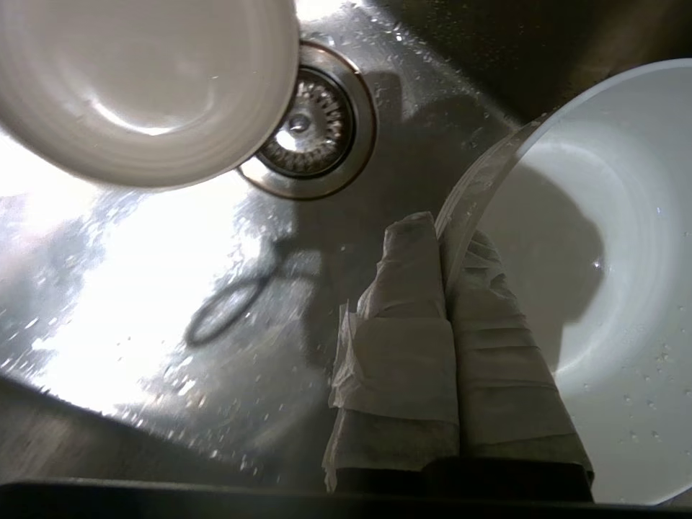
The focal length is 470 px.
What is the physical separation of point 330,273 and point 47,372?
0.205 meters

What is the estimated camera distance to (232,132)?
12.74 inches

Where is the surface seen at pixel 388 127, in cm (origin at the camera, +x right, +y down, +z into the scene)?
(3.4, -10.1, 35.7)

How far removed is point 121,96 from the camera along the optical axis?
0.312m

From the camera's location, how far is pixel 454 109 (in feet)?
1.183

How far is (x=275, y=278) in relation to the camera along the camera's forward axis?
0.362 metres

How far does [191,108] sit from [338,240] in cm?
13.7

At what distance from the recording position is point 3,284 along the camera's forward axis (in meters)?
0.326

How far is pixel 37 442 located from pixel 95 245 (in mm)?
137

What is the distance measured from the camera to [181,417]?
0.359 metres

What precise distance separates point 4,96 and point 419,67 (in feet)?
0.883

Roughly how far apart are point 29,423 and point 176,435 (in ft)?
0.302

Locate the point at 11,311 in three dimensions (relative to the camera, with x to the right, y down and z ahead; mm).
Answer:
(-220, 34, 329)

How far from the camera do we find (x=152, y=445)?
35.1 cm

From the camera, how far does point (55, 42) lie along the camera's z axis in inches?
11.80

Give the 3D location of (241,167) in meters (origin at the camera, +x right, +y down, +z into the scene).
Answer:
(-0.075, -0.067, 0.348)

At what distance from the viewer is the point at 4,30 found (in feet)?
0.958

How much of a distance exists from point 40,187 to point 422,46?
0.281m
